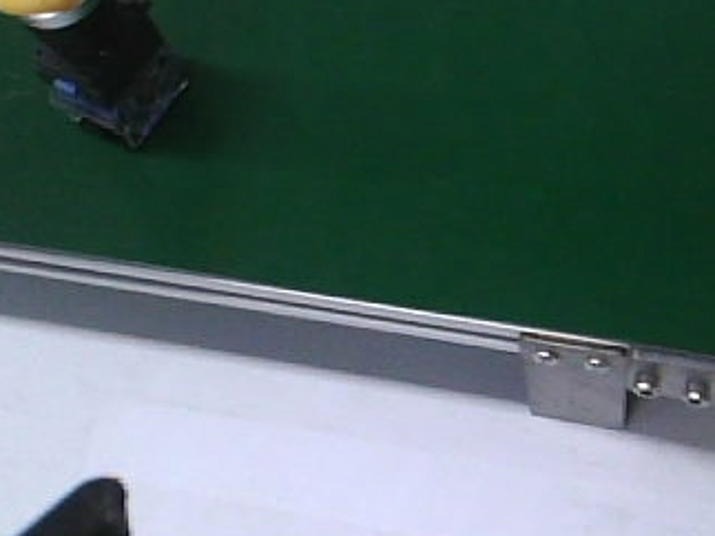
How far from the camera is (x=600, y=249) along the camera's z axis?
0.333 meters

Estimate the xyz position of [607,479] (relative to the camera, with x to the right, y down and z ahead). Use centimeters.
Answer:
(8.6, 7.3, 37.2)

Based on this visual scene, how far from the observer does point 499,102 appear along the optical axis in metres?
0.364

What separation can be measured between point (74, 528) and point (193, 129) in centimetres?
29.2

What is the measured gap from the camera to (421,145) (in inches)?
14.30

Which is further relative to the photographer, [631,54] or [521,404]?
[521,404]

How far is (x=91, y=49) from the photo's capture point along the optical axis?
0.346 metres

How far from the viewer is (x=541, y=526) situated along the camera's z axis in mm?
369

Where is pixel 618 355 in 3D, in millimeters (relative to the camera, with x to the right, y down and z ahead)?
(78, 26, 321)

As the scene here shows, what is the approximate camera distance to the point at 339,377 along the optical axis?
0.409 m

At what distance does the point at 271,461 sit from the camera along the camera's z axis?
39.9 cm

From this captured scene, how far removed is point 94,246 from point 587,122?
0.551ft

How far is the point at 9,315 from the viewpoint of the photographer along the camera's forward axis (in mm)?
449

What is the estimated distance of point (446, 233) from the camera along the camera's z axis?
346mm

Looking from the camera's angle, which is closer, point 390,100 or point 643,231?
point 643,231

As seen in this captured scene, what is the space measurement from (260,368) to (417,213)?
0.336ft

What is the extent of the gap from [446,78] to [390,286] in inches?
3.17

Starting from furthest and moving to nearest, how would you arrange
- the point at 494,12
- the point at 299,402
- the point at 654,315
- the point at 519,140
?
the point at 299,402 → the point at 494,12 → the point at 519,140 → the point at 654,315

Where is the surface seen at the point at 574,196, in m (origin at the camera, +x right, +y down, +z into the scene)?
(0.069, -0.023, 0.343)

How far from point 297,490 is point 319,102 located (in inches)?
5.39

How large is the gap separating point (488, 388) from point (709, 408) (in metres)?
0.079

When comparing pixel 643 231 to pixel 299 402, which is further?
pixel 299 402

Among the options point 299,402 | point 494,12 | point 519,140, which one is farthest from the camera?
point 299,402
